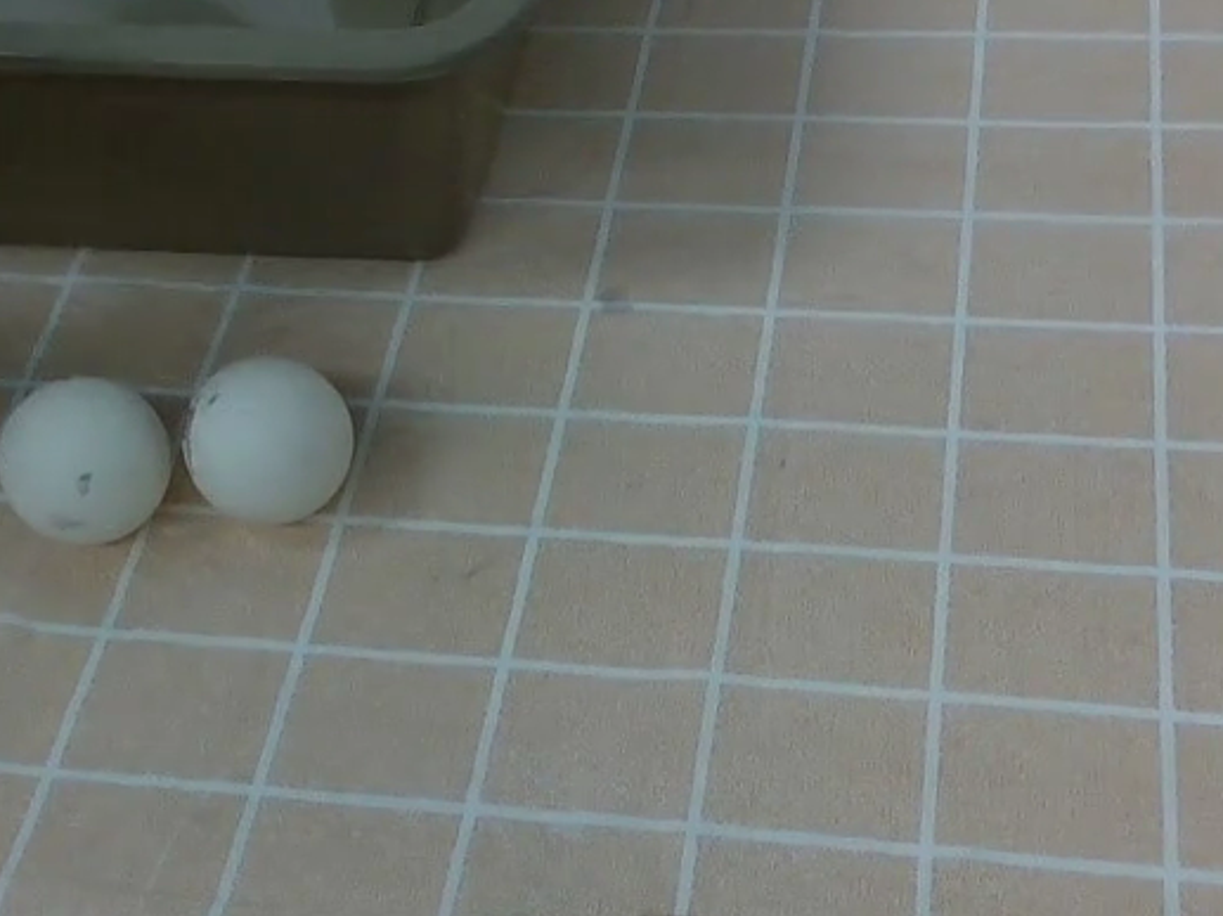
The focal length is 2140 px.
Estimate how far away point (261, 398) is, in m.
0.497
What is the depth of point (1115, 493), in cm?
49.2
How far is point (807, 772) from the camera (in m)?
0.452
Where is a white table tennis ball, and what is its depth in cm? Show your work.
Pixel: (263, 420)
Endpoints: (185, 440), (353, 440)
Size in pixels = 353 - 185 = 168 px
True size: about 3.9 cm
Depth = focal length * true size / size in pixels = 2140 * 3.9 / 168 = 49.7 cm
